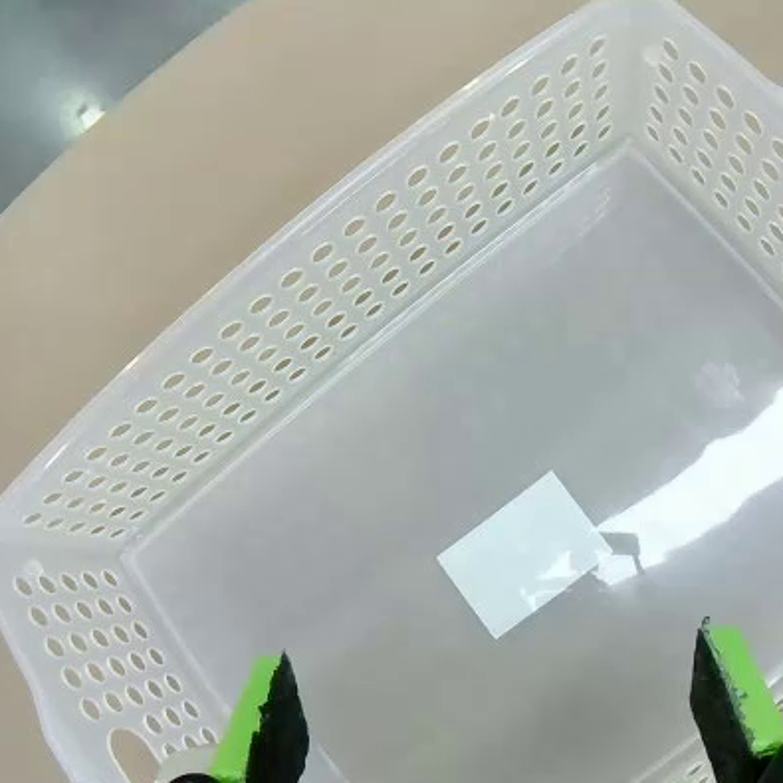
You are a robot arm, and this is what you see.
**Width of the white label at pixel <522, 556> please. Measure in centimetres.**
3.5 cm

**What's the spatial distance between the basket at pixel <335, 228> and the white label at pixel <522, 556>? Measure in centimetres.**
12.3 cm

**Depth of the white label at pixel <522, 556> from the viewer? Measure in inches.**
9.5 in

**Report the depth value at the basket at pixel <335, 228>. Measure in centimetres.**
20.0 cm

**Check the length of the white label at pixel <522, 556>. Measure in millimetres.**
50 mm

